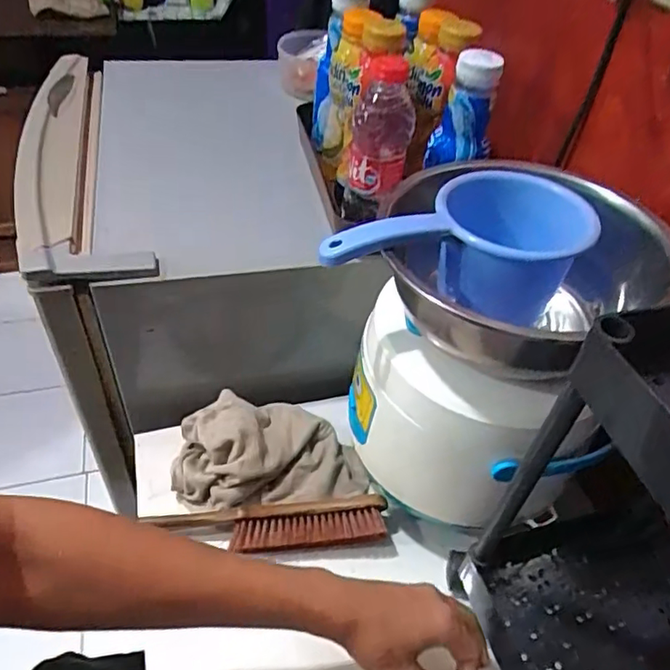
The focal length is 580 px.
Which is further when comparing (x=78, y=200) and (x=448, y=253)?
(x=78, y=200)

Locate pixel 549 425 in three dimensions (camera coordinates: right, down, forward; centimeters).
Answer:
(13.5, 5.7, 36.4)

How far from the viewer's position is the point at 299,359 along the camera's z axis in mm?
716

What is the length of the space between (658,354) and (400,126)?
0.991 ft

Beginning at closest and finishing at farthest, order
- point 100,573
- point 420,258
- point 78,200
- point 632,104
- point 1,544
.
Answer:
point 1,544
point 100,573
point 420,258
point 632,104
point 78,200

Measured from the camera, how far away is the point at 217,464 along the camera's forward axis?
1.898 feet

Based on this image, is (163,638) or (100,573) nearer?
(100,573)

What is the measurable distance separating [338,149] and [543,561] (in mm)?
475

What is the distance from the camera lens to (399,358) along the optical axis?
0.475 meters

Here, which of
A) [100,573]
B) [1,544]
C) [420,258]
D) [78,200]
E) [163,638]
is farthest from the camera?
[78,200]

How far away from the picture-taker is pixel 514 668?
47.2cm

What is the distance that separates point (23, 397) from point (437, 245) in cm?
153.6

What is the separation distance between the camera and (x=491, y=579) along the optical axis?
0.517 m

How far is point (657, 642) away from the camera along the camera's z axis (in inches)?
19.42

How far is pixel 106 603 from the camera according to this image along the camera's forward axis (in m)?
0.342

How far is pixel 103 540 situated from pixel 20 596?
0.048m

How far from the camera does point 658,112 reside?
1.651 feet

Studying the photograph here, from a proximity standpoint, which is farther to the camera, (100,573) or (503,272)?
(503,272)

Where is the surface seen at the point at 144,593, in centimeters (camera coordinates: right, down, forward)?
(-11.5, 15.6, 34.8)

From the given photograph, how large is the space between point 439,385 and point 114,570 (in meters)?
0.271

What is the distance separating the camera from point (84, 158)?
111.3 centimetres

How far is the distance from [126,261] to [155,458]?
0.801 ft

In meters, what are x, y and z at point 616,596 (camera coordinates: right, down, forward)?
(0.254, 0.236, 0.520)
